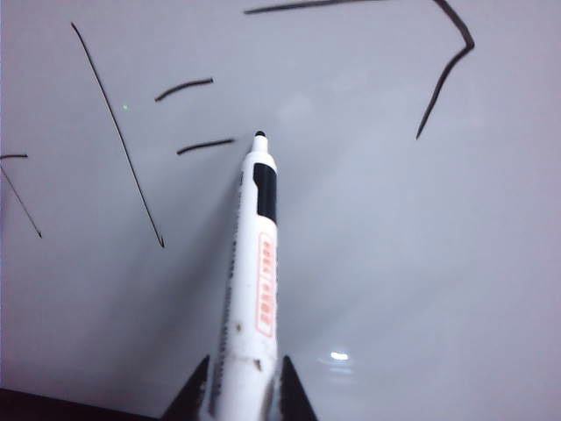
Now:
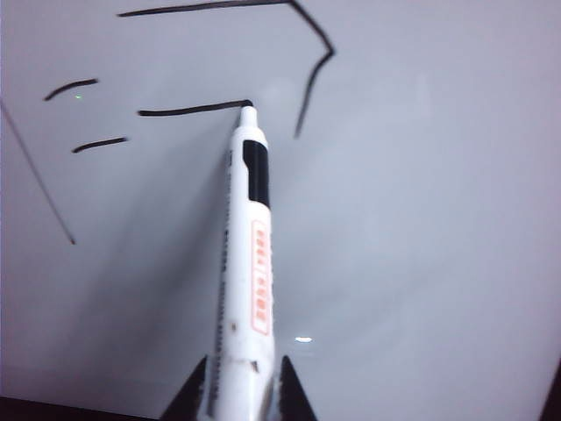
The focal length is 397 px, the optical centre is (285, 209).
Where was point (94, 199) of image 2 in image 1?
[192, 200]
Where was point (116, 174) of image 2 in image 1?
[219, 176]
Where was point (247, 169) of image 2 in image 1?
moved
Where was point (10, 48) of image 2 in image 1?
[131, 48]
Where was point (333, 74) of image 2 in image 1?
[472, 70]
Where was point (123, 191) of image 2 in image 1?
[223, 193]
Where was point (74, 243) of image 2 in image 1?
[163, 245]
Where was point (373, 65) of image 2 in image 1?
[519, 60]
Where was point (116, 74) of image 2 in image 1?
[237, 73]
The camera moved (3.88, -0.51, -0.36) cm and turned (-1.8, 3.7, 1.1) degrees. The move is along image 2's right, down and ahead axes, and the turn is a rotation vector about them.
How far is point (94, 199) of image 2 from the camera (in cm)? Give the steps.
In image 1: (192, 200)
Lens distortion: small
With the camera's turn undone = (192, 200) rotated by (1.8, -3.7, -1.1) degrees = (164, 189)
Disparity in x = 164 - 94 = 70 px
Pixels from centre = 164 - 285 = -121 px
Depth = (focal length * move right - pixels from centre * move ahead) / disparity = (397 * 3.88 - (-121) * (-0.36)) / 70 = (1540.36 - 43.56) / 70 = 1496.8 / 70 = 21.4 cm
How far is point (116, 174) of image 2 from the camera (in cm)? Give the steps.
In image 1: (219, 176)
Lens distortion: small
With the camera's turn undone = (219, 176) rotated by (1.8, -3.7, -1.1) degrees = (191, 164)
Disparity in x = 191 - 116 = 75 px
Pixels from centre = 191 - 285 = -94 px
Depth = (focal length * move right - pixels from centre * move ahead) / disparity = (397 * 3.88 - (-94) * (-0.36)) / 75 = (1540.36 - 33.84) / 75 = 1506.52 / 75 = 20.1 cm
